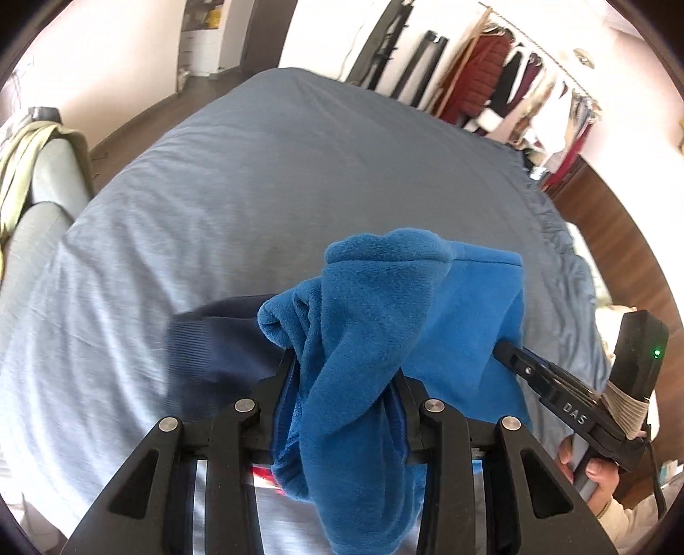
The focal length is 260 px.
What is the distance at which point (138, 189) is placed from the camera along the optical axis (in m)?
0.388

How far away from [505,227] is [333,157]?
23.31 inches

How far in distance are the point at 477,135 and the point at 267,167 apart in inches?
52.00

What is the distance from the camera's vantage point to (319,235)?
454 millimetres

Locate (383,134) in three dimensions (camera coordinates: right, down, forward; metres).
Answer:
(0.157, -0.533, 0.773)

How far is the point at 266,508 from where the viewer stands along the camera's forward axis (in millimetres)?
213

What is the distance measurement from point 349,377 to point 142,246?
41.6 centimetres

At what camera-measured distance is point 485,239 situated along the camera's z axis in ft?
2.073

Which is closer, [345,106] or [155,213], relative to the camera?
[155,213]

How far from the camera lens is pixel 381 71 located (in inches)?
48.61

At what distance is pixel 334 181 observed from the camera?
1.804 feet

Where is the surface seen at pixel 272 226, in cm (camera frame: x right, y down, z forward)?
(-11.2, -11.0, 43.5)

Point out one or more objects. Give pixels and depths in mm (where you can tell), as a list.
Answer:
- clothes rack (526, 98)
- grey-blue bed (265, 179): 492 mm
- grey sofa (39, 201)
- dark navy garment (214, 346)
- wooden headboard (620, 226)
- blue fleece pants (376, 325)

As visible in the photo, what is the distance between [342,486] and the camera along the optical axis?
8.3 cm

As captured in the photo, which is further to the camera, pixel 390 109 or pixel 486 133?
pixel 486 133

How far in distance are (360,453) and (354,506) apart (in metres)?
0.025

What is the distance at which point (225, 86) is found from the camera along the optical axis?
1949 mm

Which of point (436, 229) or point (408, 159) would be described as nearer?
point (436, 229)
